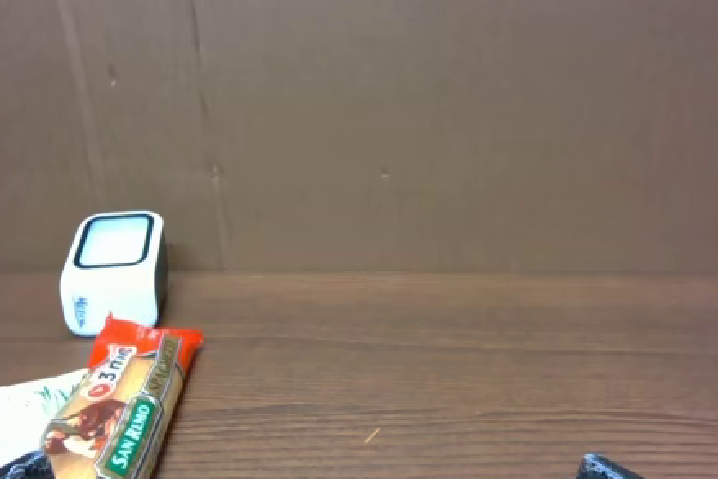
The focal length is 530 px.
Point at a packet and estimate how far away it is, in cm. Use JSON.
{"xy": [107, 430], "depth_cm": 33.4}
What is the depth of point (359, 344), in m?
0.496
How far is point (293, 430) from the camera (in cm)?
38.9
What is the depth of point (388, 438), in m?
0.378
